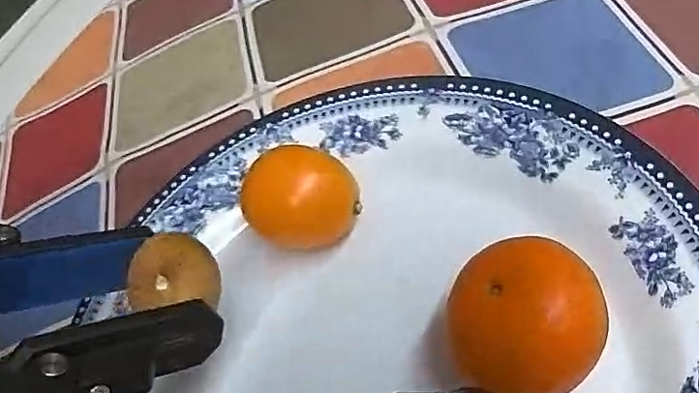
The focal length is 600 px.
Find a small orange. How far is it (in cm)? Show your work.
Location: (524, 307)
Edge pixels: (448, 336), (605, 304)
Size in pixels = √((605 − 448)² + (336 − 304)²) = 160 px
True size ≈ 3.8 cm
Distance = focal length × true size ÷ size in pixels = 600 × 3.8 ÷ 160 = 14.2 cm
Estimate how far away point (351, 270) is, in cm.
18.2
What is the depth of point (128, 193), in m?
0.223
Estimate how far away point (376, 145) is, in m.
0.196
